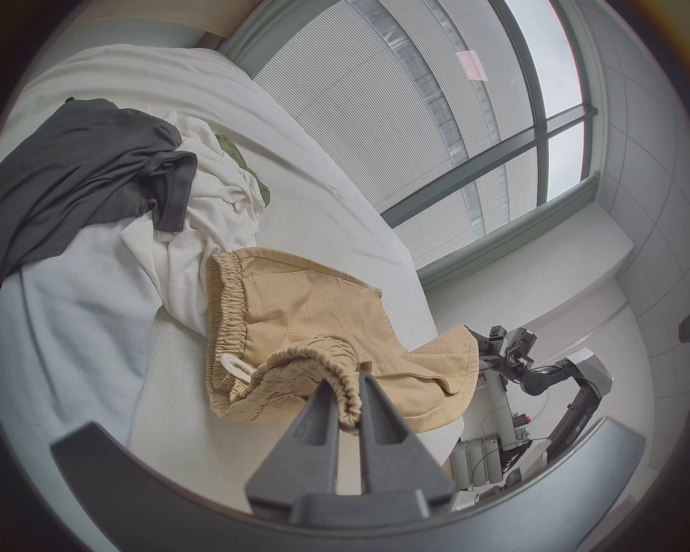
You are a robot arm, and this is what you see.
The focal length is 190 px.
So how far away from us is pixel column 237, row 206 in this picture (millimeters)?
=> 209 mm
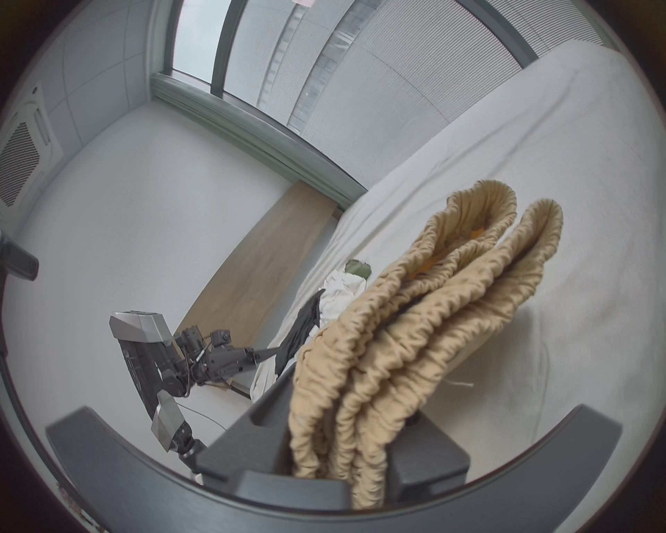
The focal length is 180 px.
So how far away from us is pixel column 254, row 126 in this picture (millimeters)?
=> 1029 mm
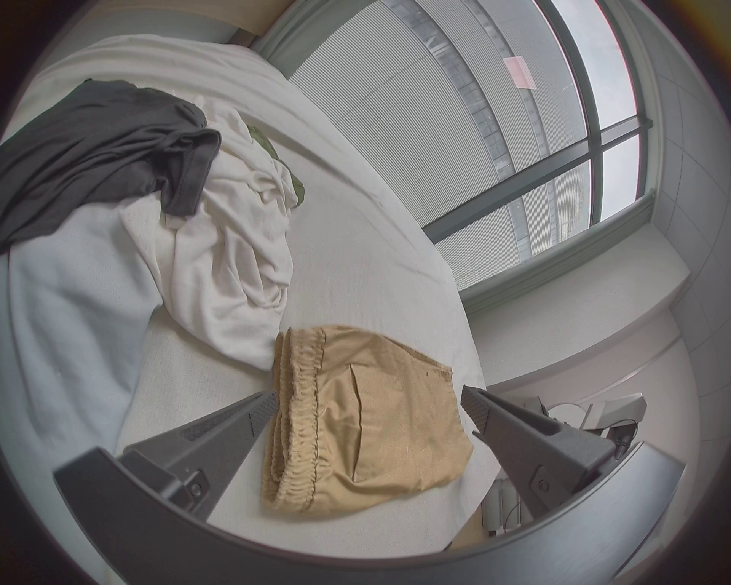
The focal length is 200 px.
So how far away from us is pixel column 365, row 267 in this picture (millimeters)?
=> 388 mm
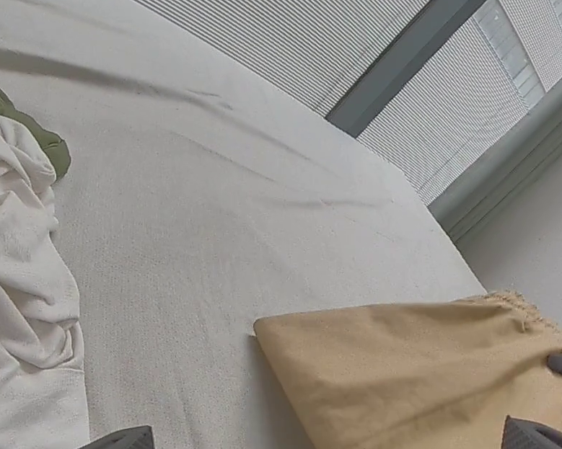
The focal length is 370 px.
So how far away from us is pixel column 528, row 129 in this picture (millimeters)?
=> 1560 mm
